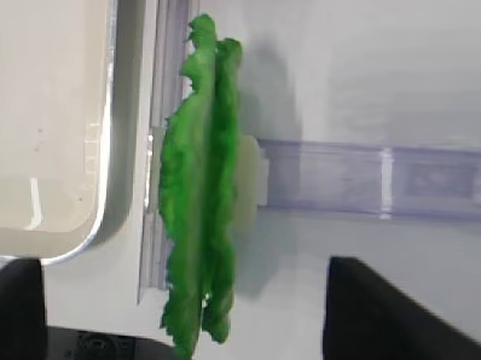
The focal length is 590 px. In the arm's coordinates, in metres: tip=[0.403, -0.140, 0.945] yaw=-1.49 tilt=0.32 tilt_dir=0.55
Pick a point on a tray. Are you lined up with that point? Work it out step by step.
Tray: pixel (56, 231)
Going straight down, the gripper lands at: (212, 238)
Error right in the picture ~ -0.090 m
Error up in the picture ~ -0.021 m
Picture right, in the arm's axes = (cos(yaw), sin(yaw)) = (cos(-1.49), sin(-1.49)) = (0.081, -0.997)
Picture up, in the arm's axes = (-sin(yaw), cos(yaw)) = (0.997, 0.081)
Move = error right * picture right + error up * picture up = -0.090 * (0.081, -0.997) + (-0.021) * (0.997, 0.081) = (-0.028, 0.088) m
New position = tip + move = (0.403, -0.140) + (-0.028, 0.088) = (0.375, -0.052) m
Distance to move = sqrt((-0.028)**2 + 0.088**2) = 0.092 m
Lined up (within 0.02 m)? 0.092 >= 0.02, so no
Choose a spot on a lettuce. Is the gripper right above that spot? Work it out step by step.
Lettuce: pixel (206, 195)
Going straight down, the gripper lands at: (212, 238)
Error right in the picture ~ -0.003 m
Error up in the picture ~ 0.013 m
Picture right, in the arm's axes = (cos(yaw), sin(yaw)) = (cos(-1.49), sin(-1.49)) = (0.081, -0.997)
Picture up, in the arm's axes = (-sin(yaw), cos(yaw)) = (0.997, 0.081)
Move = error right * picture right + error up * picture up = -0.003 * (0.081, -0.997) + 0.013 * (0.997, 0.081) = (0.013, 0.004) m
New position = tip + move = (0.403, -0.140) + (0.013, 0.004) = (0.416, -0.136) m
Distance to move = sqrt(0.013**2 + 0.004**2) = 0.014 m
Lined up (within 0.02 m)? 0.014 < 0.02, so yes
